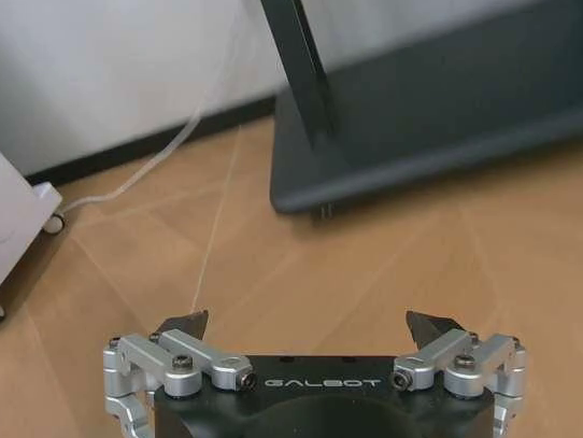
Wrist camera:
Of point (449,257) and point (199,144), the one in front from the camera's view is point (449,257).
Point (389,178) sits 0.542 m from the camera.
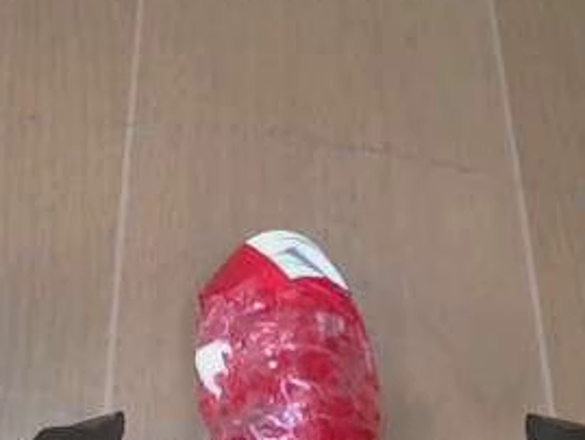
Of the crumpled red wrapper seen at (290,393) and point (325,75), the one in front from the camera's view is the crumpled red wrapper seen at (290,393).
Point (442,105) sits 0.315 m from the camera.
